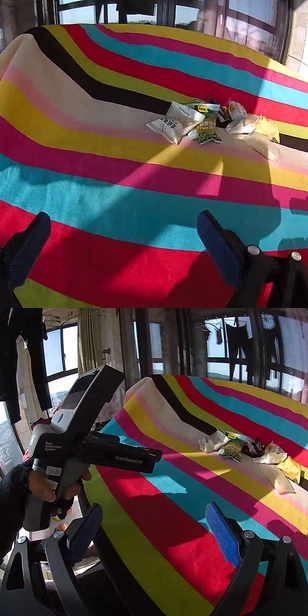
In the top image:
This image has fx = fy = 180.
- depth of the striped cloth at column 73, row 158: 8.7 in
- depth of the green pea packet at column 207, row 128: 10.8 in
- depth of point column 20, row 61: 6.9 in
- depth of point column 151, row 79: 14.8 in
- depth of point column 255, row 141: 11.3 in
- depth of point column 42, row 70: 8.4 in
